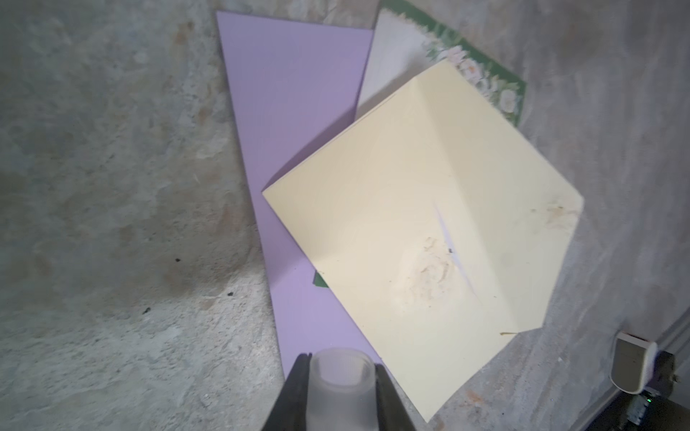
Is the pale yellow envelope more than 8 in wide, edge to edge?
no
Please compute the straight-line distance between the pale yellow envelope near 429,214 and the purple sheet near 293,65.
4.7 in
